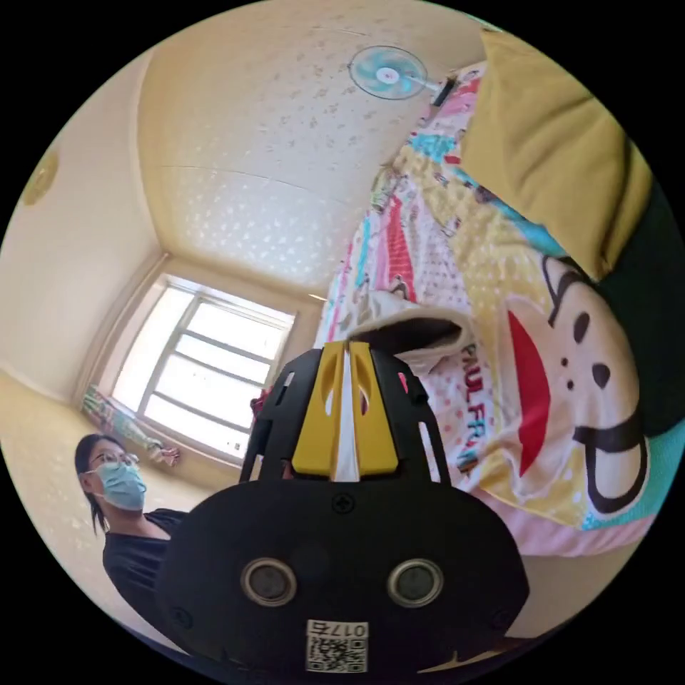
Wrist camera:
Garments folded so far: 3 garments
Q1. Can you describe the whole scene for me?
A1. A black gripper with yellow fingers points towards a colourful cartoon-print cover with other cloth items lying on it. A person wearing glasses and a face mask is on the left, near a bright window. A fan with blue blades is at the far side, by a patterned wall.

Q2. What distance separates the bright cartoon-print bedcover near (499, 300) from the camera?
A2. Roughly 0.20 m.

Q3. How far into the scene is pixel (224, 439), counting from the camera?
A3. It's about 1.70 m away.

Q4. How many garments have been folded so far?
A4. So far, 3 garments have been folded.

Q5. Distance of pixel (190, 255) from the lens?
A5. Maybe 1.94 m.

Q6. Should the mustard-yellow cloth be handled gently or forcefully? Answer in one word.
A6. Gently

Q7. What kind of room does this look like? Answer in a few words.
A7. A bedroom

